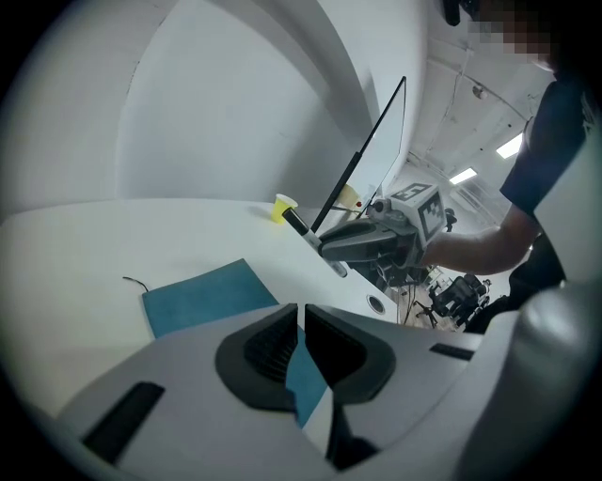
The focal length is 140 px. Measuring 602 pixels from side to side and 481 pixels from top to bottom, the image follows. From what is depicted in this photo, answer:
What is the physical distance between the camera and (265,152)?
0.589m

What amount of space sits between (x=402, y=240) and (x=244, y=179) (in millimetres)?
650

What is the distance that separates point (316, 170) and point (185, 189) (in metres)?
0.834

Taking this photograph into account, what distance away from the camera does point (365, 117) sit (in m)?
0.791

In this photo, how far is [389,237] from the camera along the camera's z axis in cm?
16.1

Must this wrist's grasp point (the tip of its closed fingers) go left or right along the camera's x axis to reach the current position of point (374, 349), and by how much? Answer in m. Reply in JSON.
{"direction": "right", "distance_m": 0.024}

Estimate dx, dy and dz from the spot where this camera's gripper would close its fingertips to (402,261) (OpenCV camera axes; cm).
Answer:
(13.4, -2.0, 6.3)

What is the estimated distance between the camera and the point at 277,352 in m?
0.078

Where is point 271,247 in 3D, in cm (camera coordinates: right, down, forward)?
(-7.0, 2.4, 33.1)

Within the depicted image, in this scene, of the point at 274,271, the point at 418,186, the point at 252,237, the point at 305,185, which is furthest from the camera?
the point at 305,185

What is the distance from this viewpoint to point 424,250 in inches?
6.15

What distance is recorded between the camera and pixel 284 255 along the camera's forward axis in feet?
1.086

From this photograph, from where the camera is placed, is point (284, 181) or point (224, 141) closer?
point (224, 141)

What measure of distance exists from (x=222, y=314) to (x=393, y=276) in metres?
0.249

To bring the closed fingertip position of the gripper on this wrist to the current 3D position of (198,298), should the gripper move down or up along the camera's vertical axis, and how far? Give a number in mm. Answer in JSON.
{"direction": "down", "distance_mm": 21}

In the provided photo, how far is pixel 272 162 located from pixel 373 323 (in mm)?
748

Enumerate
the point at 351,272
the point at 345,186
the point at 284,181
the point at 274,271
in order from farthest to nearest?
the point at 284,181 → the point at 345,186 → the point at 351,272 → the point at 274,271

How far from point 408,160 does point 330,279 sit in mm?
6012

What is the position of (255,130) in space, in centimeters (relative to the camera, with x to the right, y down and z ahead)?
(-18.3, -43.5, 47.5)

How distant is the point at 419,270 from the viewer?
0.606 feet

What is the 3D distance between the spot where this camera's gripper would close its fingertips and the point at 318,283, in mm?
206

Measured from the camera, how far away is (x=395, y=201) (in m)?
0.182

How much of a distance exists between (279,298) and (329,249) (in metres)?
0.122

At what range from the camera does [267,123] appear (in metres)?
0.490

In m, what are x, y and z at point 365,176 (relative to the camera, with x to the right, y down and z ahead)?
(0.451, -0.431, 0.894)

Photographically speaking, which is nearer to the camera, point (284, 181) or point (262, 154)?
point (262, 154)
